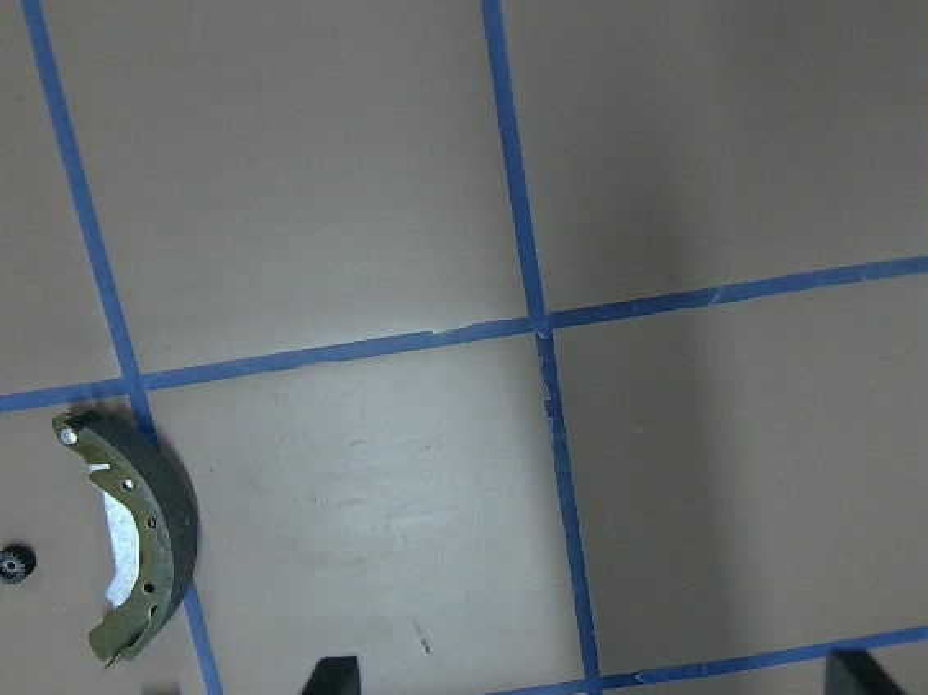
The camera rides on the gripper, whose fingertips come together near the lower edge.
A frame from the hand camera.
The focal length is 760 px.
How much more forward travel do the fingers need to be level with the small black toothed bearing gear in centimeters? No need to be exact. Digits only.
29

Is the small black toothed bearing gear to the gripper's left or to its right?
left

